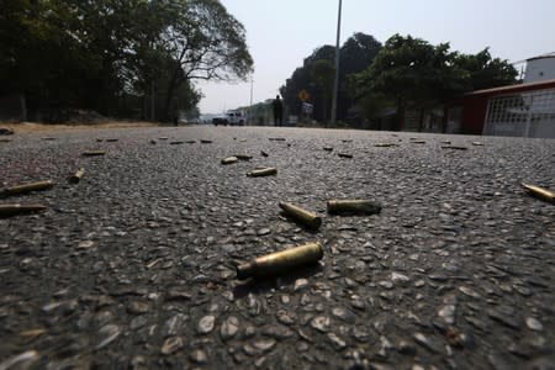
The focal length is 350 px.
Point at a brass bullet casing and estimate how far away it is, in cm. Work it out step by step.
Position in the image: (280, 262)
Edges: (237, 274), (322, 249)
Apparent size = sqrt((322 - 237)^2 + (274 - 249)^2) = 89 px
Physical size ≈ 4.2 cm
Depth = focal length * physical size / apparent size = 350 * 4.2 / 89 = 16.5 cm
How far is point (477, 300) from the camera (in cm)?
16.1
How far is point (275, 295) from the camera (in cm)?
16.3
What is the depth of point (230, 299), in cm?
16.2
